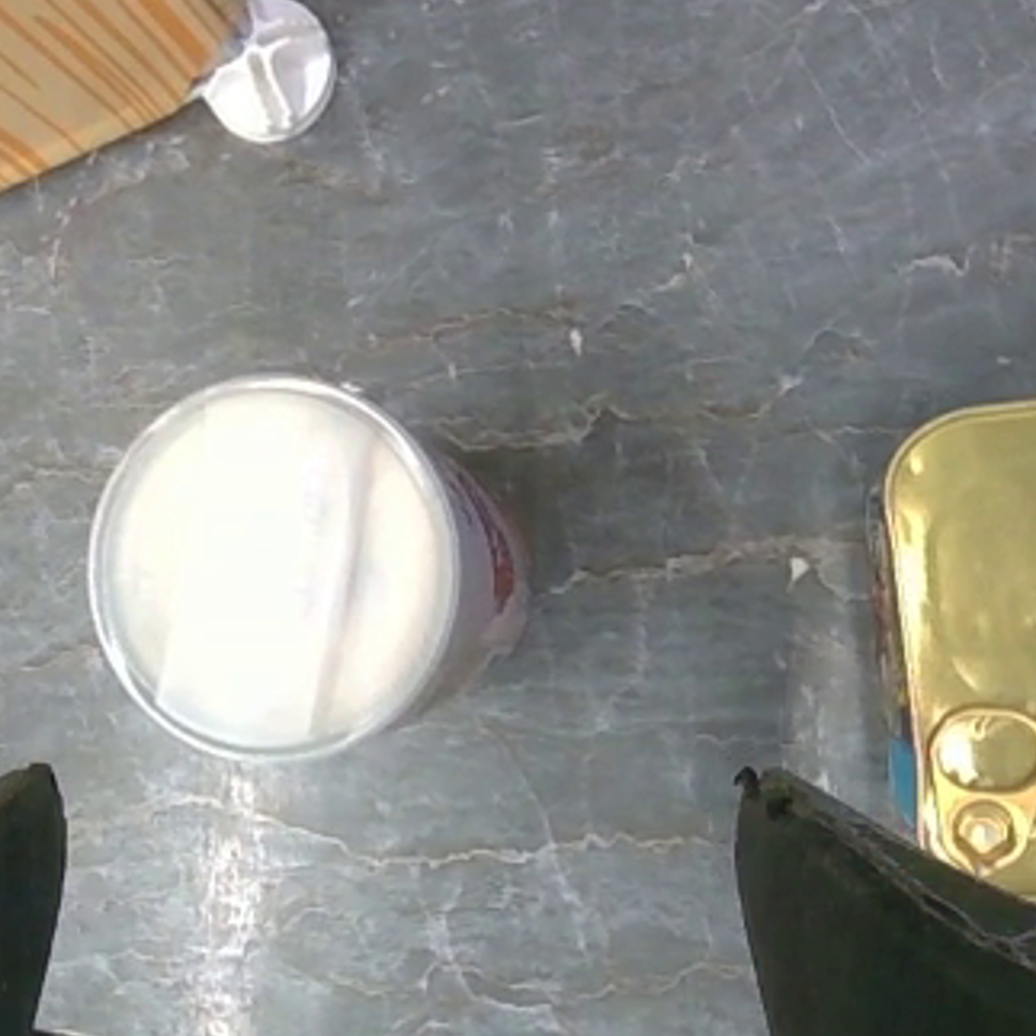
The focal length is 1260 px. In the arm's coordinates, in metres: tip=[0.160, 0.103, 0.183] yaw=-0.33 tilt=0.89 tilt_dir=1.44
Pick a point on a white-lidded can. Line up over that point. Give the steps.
White-lidded can: pixel (306, 575)
Going straight down, the gripper lands at: (559, 723)
Error right in the image ≈ -0.028 m
Error up in the image ≈ 0.032 m
Image right, in the arm's axes = (cos(yaw), sin(yaw)) = (cos(-0.33), sin(-0.33)) = (0.946, -0.324)
Image up, in the arm's axes = (-sin(yaw), cos(yaw)) = (0.324, 0.946)
Move = error right · image right + error up · image up = -0.028 · (0.946, -0.324) + 0.032 · (0.324, 0.946) = (-0.016, 0.039) m
Goal = tip + move = (0.160, 0.103) + (-0.016, 0.039) = (0.144, 0.142) m
Distance to move = √((-0.016)² + 0.039²) = 0.042 m
Lined up before moving (within 0.02 m)? 0.042 ≥ 0.02, so no
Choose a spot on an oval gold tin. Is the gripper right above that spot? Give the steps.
Oval gold tin: pixel (1027, 511)
Going straight down, the gripper lands at: (559, 723)
Error right in the image ≈ 0.100 m
Error up in the image ≈ 0.047 m
Image right, in the arm's axes = (cos(yaw), sin(yaw)) = (cos(-0.33), sin(-0.33)) = (0.946, -0.324)
Image up, in the arm's axes = (-sin(yaw), cos(yaw)) = (0.324, 0.946)
Move = error right · image right + error up · image up = 0.100 · (0.946, -0.324) + 0.047 · (0.324, 0.946) = (0.110, 0.012) m
Goal = tip + move = (0.160, 0.103) + (0.110, 0.012) = (0.270, 0.115) m
Distance to move = √(0.110² + 0.012²) = 0.111 m
Lined up (within 0.02 m)? 0.111 ≥ 0.02, so no
